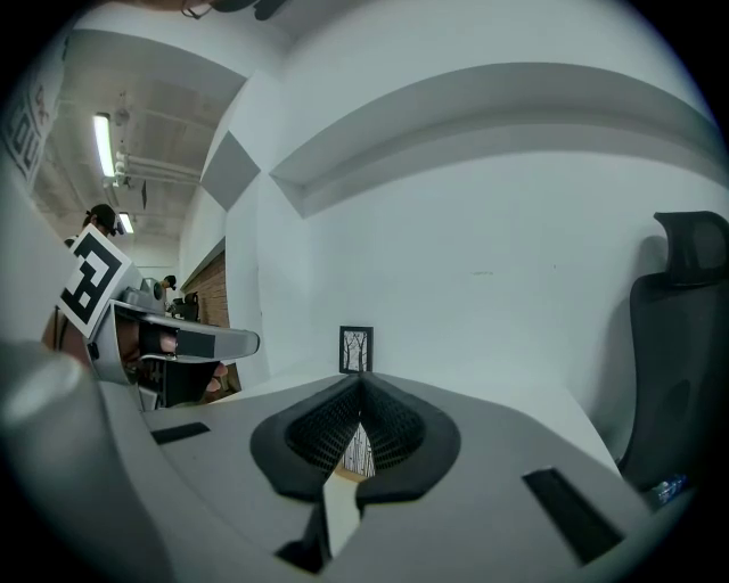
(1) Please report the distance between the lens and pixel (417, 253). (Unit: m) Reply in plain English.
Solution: That's 0.432m.
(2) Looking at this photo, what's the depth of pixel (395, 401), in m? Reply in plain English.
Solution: Roughly 0.072m from the viewpoint.
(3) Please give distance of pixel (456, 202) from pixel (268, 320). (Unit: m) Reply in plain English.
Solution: Roughly 0.641m in a straight line.
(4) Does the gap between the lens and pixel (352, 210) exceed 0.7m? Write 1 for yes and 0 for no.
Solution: 0
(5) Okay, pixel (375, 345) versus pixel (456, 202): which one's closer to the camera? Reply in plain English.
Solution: Pixel (456, 202), I think.
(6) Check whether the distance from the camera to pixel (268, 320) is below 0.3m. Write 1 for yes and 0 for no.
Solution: 0
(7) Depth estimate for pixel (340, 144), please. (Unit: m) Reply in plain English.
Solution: Somewhere near 0.438m.
